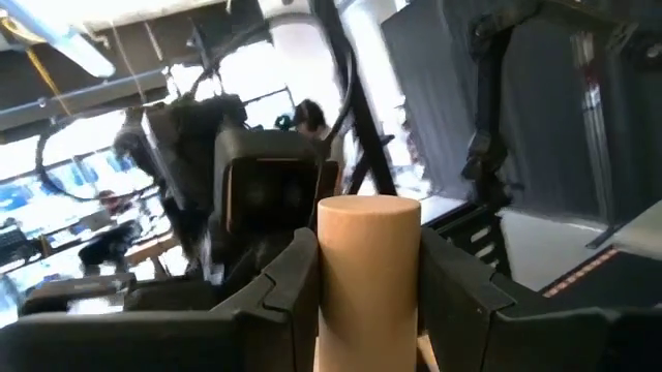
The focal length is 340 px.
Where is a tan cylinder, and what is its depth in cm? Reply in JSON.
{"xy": [367, 271], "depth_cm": 8.4}
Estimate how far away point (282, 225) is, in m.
0.184
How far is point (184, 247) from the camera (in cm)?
26.2
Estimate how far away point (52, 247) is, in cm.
323.0
